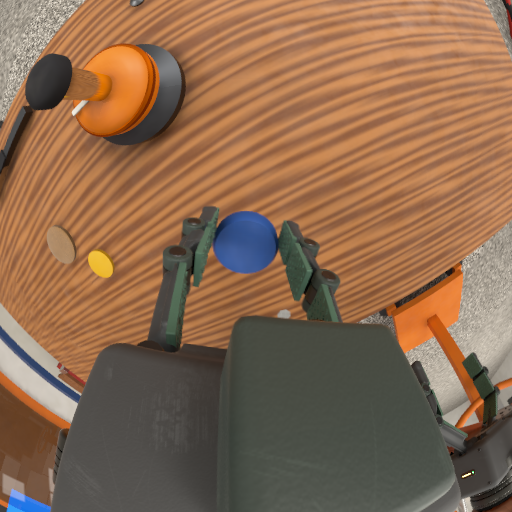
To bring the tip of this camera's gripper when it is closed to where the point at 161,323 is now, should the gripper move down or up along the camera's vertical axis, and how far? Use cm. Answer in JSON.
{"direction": "down", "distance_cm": 3.8}

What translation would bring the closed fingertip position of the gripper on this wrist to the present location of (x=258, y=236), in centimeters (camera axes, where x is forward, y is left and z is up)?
(0.7, -0.7, 0.2)

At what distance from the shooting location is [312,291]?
0.409 ft

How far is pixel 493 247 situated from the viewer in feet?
4.427

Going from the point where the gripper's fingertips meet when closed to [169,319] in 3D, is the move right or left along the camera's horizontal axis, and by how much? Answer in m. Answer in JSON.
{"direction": "left", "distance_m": 0.026}

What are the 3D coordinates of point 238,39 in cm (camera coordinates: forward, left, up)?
(22.3, 2.6, 31.8)

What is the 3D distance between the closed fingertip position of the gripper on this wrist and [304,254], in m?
0.049

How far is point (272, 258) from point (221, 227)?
5.0cm

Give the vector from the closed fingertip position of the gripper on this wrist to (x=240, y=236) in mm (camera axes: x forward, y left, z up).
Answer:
(6, 7, 1)

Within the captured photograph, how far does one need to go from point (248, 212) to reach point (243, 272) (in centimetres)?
5.3

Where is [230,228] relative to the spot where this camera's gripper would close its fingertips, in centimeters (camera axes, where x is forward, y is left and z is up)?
(0.4, 1.5, 0.8)

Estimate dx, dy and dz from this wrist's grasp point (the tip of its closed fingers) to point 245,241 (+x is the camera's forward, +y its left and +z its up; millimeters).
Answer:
(9, 4, -2)

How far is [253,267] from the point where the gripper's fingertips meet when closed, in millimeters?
33

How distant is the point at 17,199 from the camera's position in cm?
32.7

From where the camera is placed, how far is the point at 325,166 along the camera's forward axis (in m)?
0.327

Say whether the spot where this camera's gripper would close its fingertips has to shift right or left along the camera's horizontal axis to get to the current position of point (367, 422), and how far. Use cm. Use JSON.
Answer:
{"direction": "right", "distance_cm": 1.9}

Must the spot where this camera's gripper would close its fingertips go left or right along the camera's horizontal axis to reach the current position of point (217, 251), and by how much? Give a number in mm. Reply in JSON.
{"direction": "left", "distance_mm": 27}

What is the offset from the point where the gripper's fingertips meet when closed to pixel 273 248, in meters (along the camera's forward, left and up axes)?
(0.014, -0.019, -0.008)

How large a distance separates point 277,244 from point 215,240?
0.169ft

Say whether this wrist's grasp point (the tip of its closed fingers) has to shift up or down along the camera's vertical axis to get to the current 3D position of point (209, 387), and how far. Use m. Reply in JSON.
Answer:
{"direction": "down", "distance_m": 0.041}
